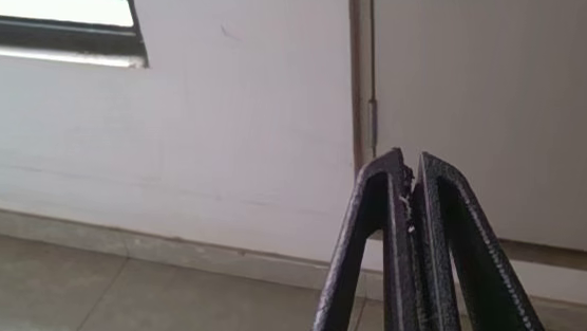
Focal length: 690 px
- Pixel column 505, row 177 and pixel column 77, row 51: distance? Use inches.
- about 34.4 in
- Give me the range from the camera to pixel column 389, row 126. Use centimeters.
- about 128.7 cm
